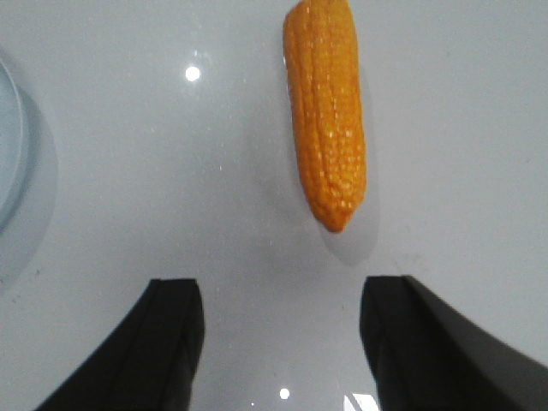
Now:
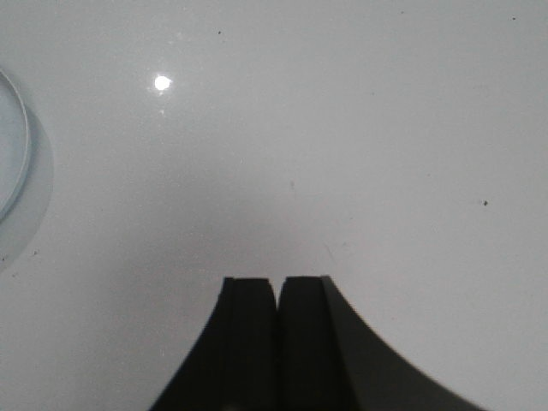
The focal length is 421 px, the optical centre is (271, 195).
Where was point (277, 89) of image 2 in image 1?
hidden
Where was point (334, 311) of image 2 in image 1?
on the gripper
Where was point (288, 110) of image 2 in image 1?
hidden
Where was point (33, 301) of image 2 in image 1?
[38, 330]
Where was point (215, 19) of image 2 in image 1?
out of view
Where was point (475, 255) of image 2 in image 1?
out of view
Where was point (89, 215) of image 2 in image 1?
[101, 221]
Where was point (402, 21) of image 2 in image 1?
out of view
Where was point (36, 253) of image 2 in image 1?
[39, 270]
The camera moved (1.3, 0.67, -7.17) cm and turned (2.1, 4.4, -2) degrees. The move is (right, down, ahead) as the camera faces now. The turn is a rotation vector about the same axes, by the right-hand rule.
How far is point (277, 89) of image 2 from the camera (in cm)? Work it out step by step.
Match in image 1: hidden, so can't triangulate
Depth ≈ 35.9 cm
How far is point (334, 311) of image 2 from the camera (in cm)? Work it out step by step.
Match in image 1: it moves with the camera, so can't triangulate
Depth ≈ 9.5 cm
